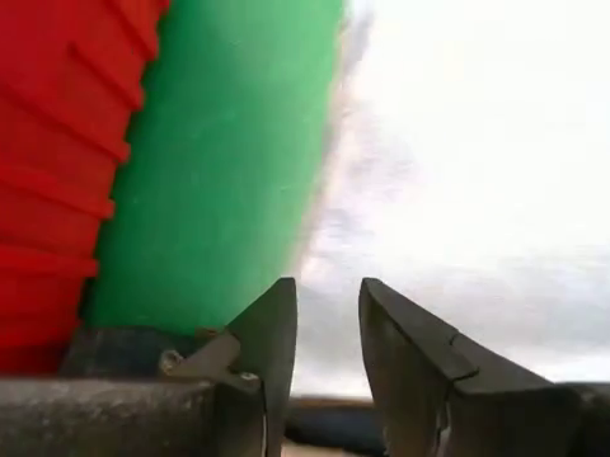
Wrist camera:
<question>If I'm looking through this camera, how far away is the spot at (x=102, y=177)?</question>
<answer>That's 0.201 metres.</answer>
<question>Answer this for the image: the spot at (x=93, y=255) closer to the camera than the spot at (x=33, y=300)? Reply YES or NO.</question>
<answer>NO</answer>
<question>What is the distance between the camera and the spot at (x=141, y=206)?</question>
<answer>Maybe 0.223 metres.</answer>
<question>What's the distance from my viewpoint to the spot at (x=237, y=333)?</question>
<answer>0.075 metres from the camera.</answer>
<question>Need depth of the spot at (x=484, y=152) from the camera.</question>
<answer>Approximately 0.181 metres.</answer>
<question>Looking at this photo, what's the depth of the spot at (x=14, y=293)?</question>
<answer>The camera is 0.168 metres from the spot at (x=14, y=293).</answer>
<question>What distance is there between the spot at (x=141, y=206) and the spot at (x=237, y=333)?</question>
<answer>My estimate is 0.170 metres.</answer>
<question>What's the distance between the spot at (x=484, y=152) and the spot at (x=14, y=293)?</question>
<answer>I'd say 0.211 metres.</answer>
